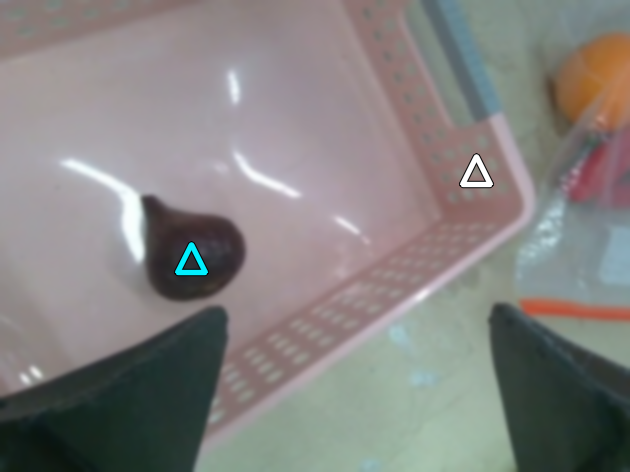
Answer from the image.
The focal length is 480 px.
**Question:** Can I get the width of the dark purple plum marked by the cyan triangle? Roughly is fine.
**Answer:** Around 5 cm.

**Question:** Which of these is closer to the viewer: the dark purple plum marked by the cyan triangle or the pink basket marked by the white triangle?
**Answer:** The dark purple plum.

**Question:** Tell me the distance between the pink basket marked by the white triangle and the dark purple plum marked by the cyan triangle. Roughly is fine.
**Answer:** Around 17 cm.

